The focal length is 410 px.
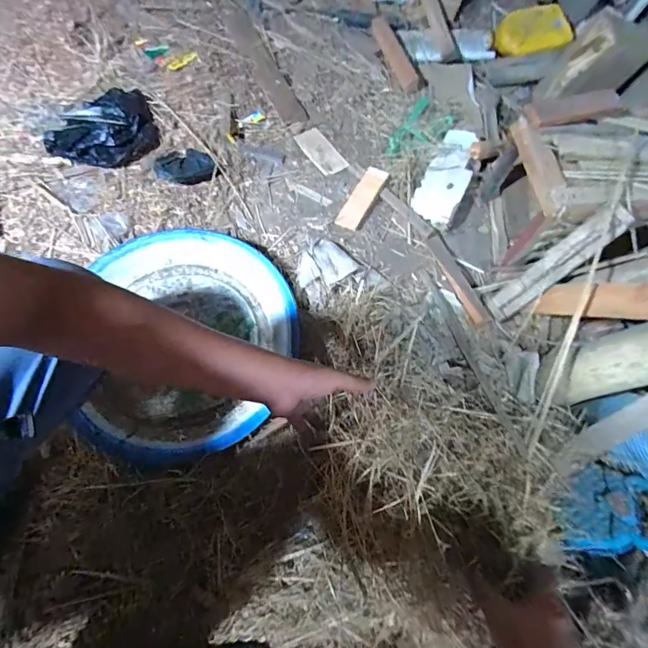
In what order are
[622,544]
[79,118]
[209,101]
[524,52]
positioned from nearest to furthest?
[622,544]
[79,118]
[209,101]
[524,52]

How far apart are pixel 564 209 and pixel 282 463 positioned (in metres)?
0.586

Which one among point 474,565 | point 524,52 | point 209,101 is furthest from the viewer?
point 524,52

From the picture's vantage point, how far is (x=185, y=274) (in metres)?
0.738

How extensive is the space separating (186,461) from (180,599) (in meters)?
0.181

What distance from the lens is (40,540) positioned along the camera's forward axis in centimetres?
58.0

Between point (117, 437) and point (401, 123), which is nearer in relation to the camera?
point (117, 437)

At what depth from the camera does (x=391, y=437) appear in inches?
21.80

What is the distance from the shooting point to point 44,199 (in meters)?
0.756

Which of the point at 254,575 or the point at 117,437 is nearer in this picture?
the point at 254,575

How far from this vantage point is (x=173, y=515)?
1.933ft

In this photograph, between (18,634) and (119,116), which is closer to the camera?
(18,634)

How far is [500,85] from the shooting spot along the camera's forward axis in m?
1.004

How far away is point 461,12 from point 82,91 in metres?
0.970

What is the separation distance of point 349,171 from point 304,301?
0.309 m

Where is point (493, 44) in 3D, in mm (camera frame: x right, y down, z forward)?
(415, -686, 1005)

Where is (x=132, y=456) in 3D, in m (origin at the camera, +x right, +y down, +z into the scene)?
(-0.282, 0.195, 0.603)

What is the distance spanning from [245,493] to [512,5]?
4.435ft

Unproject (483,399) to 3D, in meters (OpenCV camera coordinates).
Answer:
(0.253, 0.119, 0.649)

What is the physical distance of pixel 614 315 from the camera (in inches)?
23.10

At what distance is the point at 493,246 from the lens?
2.781 ft

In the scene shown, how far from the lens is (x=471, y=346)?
71.6 cm

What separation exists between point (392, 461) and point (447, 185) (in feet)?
1.848
